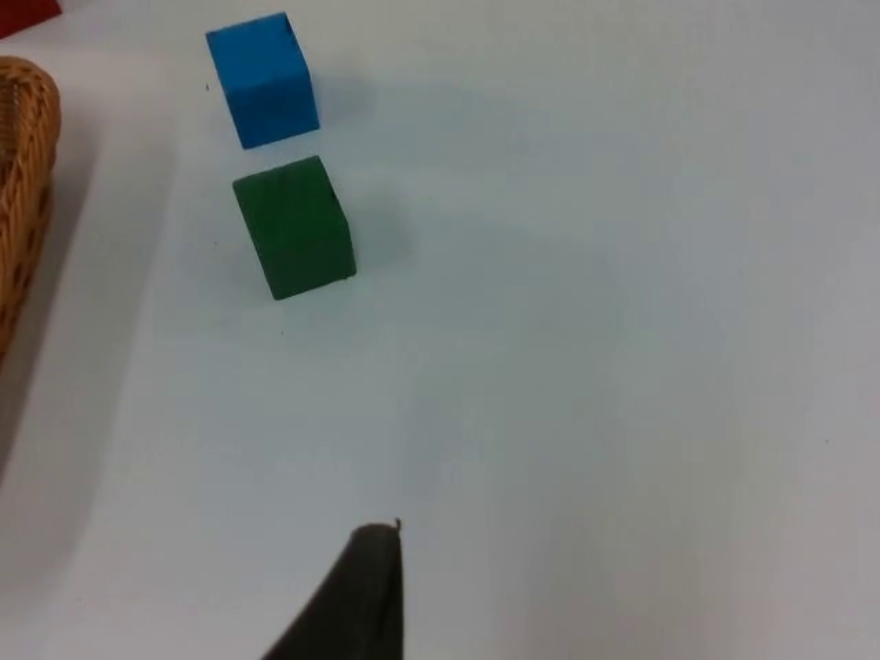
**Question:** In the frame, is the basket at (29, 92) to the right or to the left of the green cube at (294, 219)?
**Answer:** left

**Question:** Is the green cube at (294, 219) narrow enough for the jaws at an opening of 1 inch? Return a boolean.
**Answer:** false

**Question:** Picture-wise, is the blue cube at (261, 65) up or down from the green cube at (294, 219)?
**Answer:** up

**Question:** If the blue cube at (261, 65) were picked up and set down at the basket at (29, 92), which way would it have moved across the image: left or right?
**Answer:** left

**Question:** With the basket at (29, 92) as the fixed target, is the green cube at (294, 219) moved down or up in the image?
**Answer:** up

